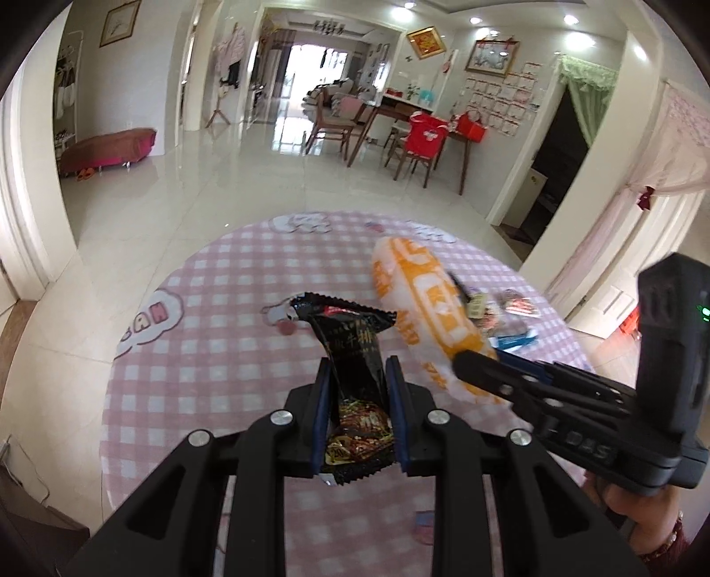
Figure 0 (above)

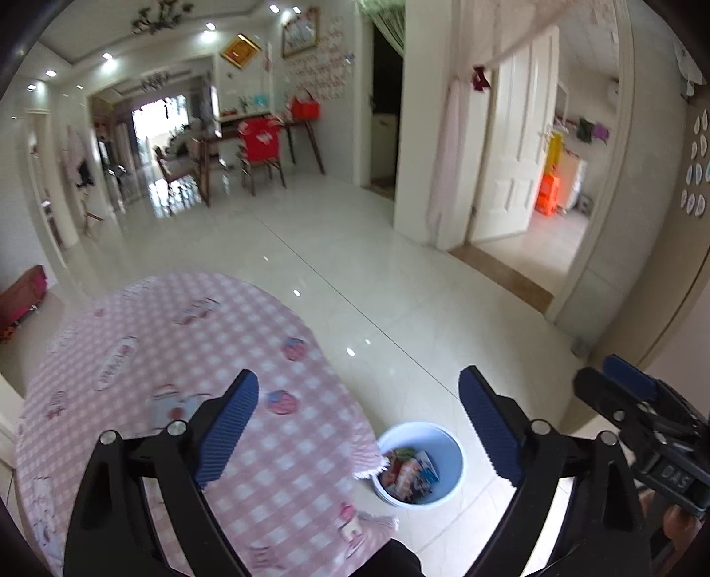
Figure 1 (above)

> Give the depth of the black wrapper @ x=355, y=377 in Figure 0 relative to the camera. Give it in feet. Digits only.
0.3
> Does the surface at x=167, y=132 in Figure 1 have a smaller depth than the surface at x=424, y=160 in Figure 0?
No
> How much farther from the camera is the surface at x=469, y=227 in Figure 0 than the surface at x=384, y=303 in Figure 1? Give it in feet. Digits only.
3.1
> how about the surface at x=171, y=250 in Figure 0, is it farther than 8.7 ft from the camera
No
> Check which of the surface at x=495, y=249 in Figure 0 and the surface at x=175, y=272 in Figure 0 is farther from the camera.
surface at x=495, y=249 in Figure 0
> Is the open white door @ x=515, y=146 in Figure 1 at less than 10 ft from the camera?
Yes
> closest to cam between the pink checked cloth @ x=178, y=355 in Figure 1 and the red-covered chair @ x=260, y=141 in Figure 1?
pink checked cloth
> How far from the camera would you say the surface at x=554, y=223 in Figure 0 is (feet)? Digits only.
4.7
